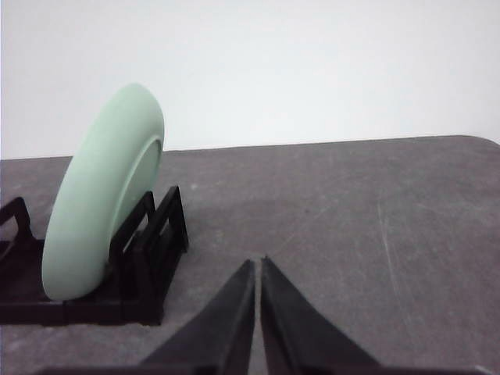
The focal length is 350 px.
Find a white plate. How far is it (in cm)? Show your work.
Pixel: (113, 167)
Edges: (47, 294), (152, 96)
Size in the image = sqrt((152 - 47)^2 + (294 - 96)^2) = 224 px
Real size: about 17.4 cm
Distance = focal length * real size / size in the image = 350 * 17.4 / 224 = 27.2 cm
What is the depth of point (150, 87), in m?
0.691
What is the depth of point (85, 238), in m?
0.244
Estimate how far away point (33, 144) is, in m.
0.739
